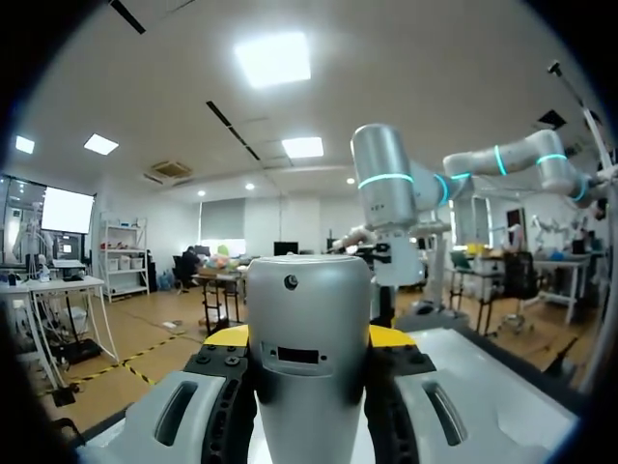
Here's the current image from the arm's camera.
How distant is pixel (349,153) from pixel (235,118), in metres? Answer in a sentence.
The distance of pixel (235,118) from pixel (349,153) is about 1.98 m.
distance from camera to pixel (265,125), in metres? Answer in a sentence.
Pixel (265,125) appears at a camera distance of 2.39 m.
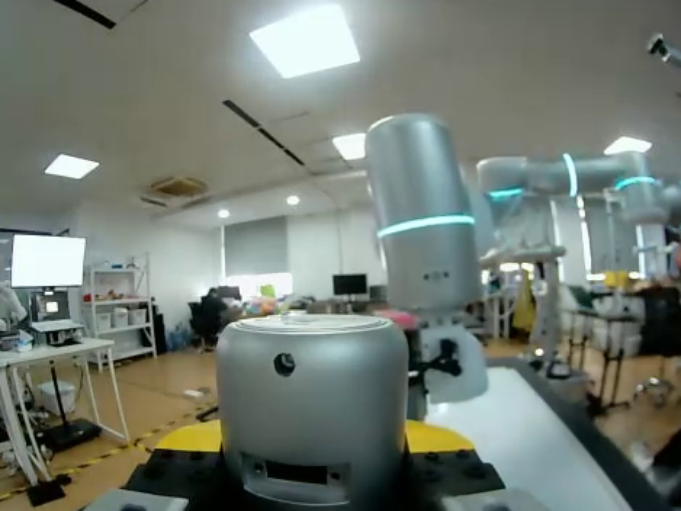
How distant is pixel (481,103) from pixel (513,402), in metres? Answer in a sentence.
The distance of pixel (513,402) from pixel (481,103) is about 2.88 m.
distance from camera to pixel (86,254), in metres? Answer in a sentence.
Pixel (86,254) appears at a camera distance of 3.54 m.
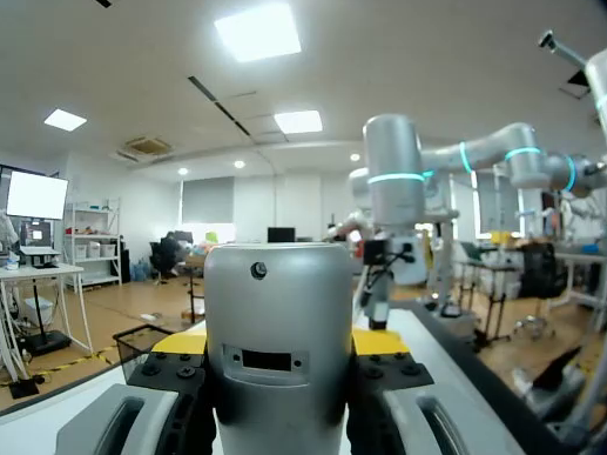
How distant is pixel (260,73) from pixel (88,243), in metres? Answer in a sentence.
The distance of pixel (88,243) from pixel (260,73) is about 4.05 m.
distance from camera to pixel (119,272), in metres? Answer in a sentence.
Pixel (119,272) appears at a camera distance of 3.87 m.
